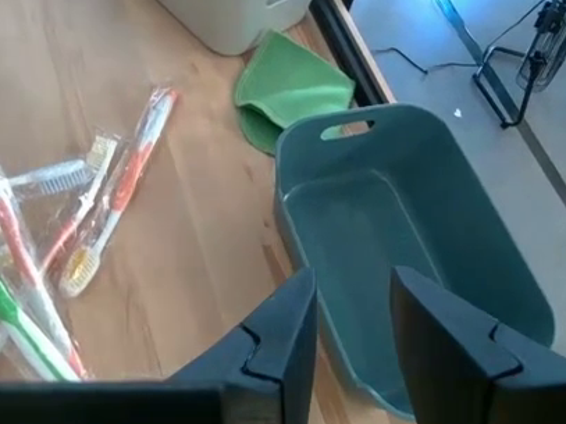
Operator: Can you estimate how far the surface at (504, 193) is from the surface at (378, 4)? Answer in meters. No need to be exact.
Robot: Roughly 0.96 meters in a straight line.
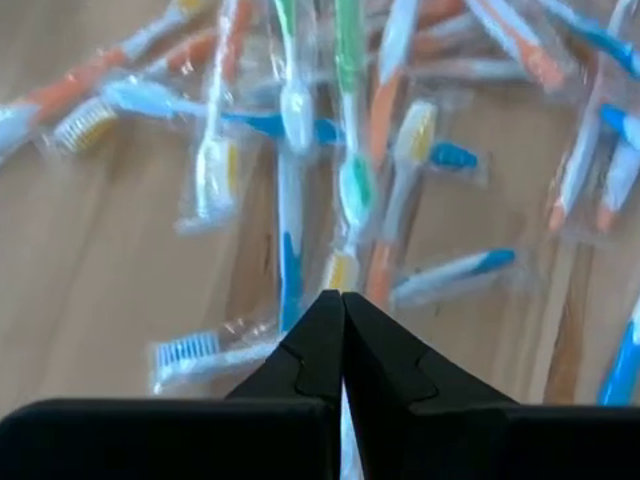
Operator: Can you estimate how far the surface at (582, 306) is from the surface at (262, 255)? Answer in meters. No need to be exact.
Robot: Roughly 0.17 meters in a straight line.
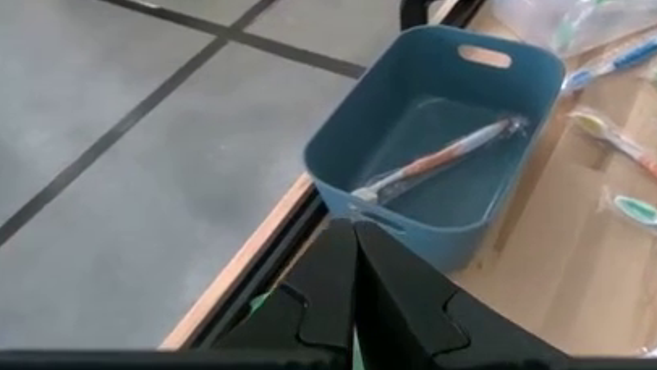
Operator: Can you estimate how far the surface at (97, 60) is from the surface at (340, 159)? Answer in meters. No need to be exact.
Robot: Roughly 2.07 meters in a straight line.
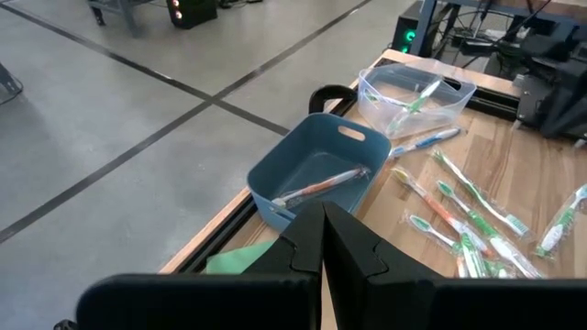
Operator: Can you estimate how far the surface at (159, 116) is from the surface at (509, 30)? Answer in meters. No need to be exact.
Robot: Roughly 2.85 meters in a straight line.
